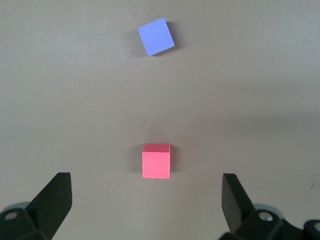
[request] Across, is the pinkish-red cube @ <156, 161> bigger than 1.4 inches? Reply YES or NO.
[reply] YES
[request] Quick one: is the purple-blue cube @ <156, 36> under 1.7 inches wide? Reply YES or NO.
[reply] NO
